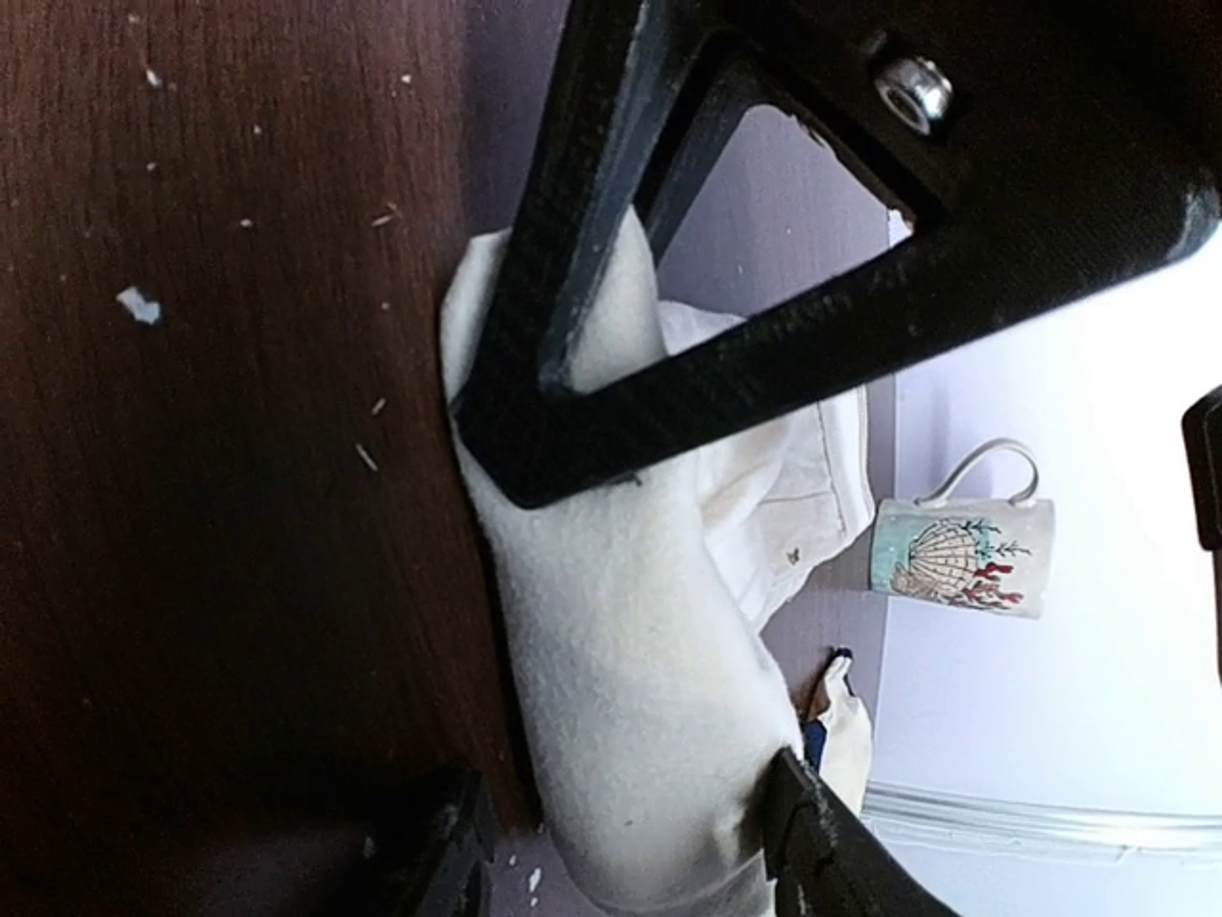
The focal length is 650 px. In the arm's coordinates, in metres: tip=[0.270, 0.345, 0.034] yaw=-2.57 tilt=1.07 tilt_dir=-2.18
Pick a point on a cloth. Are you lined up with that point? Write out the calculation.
Cloth: at (659, 715)
Going straight down, the gripper lands at: (630, 800)
Offset right in the image ≈ -0.002 m
Offset up in the image ≈ 0.018 m
Image right, in the arm's axes = (cos(yaw), sin(yaw)) = (cos(-2.57), sin(-2.57)) = (-0.841, -0.541)
Image up, in the arm's axes = (-sin(yaw), cos(yaw)) = (0.541, -0.841)
Move = offset right × image right + offset up × image up = -0.002 × (-0.841, -0.541) + 0.018 × (0.541, -0.841) = (0.011, -0.014) m
Target = tip + move = (0.270, 0.345) + (0.011, -0.014) = (0.281, 0.331) m
Distance to move = √(0.011² + (-0.014)²) = 0.018 m
Lined up (within 0.02 m)? 0.018 < 0.02, so yes
